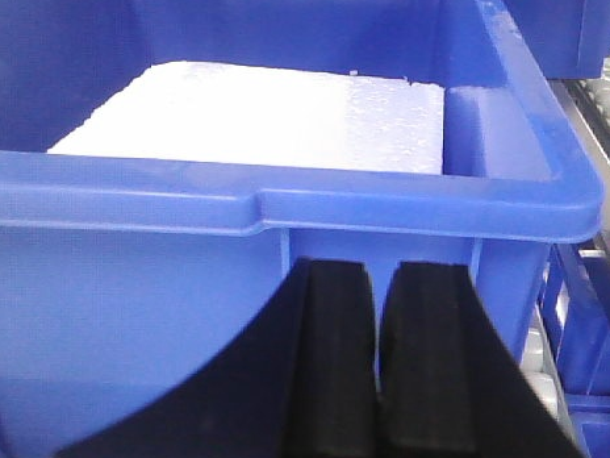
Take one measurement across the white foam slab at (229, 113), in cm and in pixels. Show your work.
Actual size: about 24.2 cm
Endpoints: (101, 106), (441, 125)
Size in pixels = sqrt((441 - 101)^2 + (125 - 106)^2) = 341 px
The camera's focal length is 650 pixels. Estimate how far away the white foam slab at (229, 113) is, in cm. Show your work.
Distance from the camera = focal length * actual size / size in pixels = 650 * 24.2 / 341 = 46.1 cm
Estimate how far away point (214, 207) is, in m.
0.200
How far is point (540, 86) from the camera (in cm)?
29.3
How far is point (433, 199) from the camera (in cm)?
20.4
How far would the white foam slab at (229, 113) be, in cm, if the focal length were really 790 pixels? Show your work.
Distance from the camera = focal length * actual size / size in pixels = 790 * 24.2 / 341 = 56.1 cm
